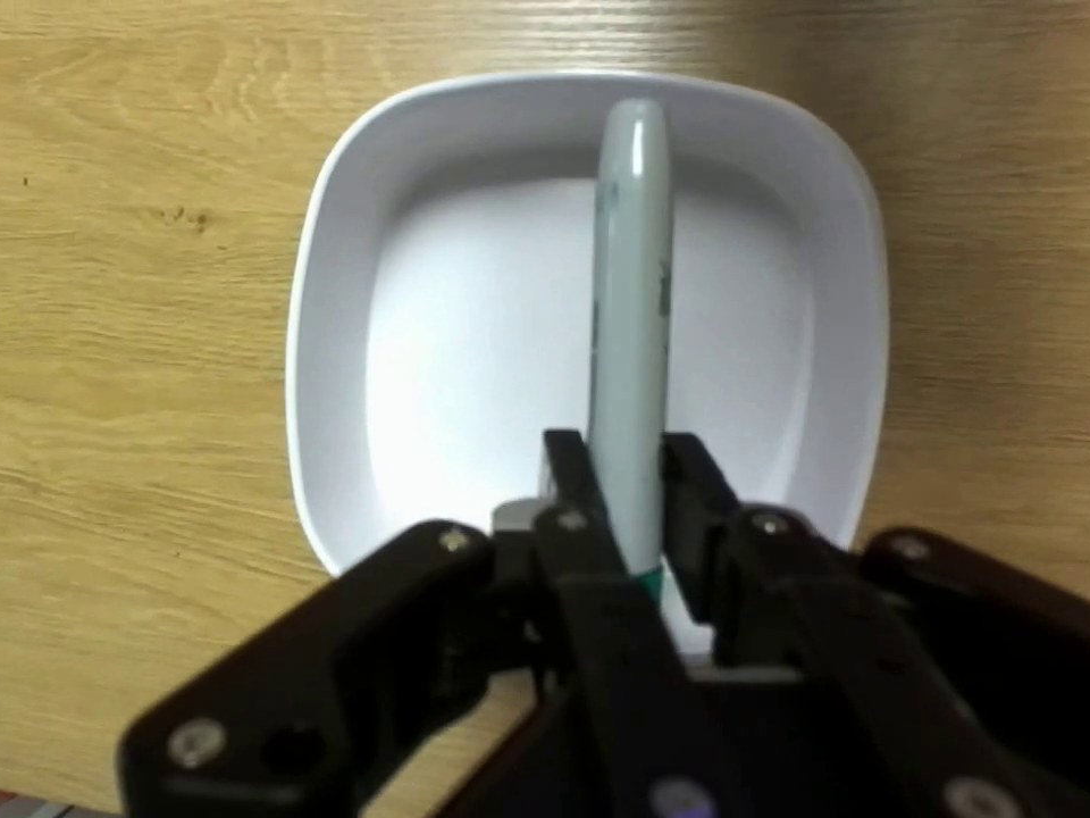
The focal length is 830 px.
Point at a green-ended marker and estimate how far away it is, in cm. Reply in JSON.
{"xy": [632, 191], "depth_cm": 15.5}
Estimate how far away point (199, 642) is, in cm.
36.8
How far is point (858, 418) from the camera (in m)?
0.245
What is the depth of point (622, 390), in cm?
15.6
